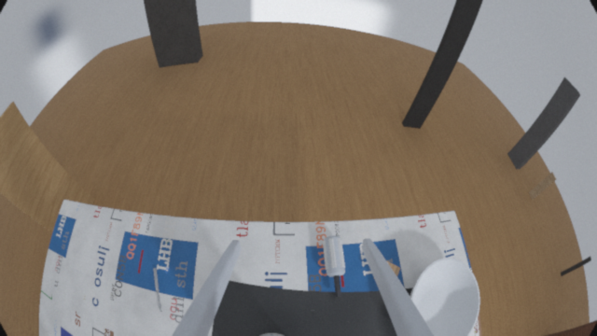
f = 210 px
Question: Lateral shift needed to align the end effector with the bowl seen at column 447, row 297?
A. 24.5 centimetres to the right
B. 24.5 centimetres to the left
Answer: A.

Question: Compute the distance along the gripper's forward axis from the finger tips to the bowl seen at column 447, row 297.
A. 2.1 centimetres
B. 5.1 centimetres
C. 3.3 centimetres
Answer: B.

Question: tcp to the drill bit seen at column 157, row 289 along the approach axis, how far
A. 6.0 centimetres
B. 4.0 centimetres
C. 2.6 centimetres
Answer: B.

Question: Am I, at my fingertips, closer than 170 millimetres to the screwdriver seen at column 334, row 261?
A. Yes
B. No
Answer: A.

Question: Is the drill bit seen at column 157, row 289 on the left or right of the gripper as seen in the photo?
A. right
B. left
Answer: B.

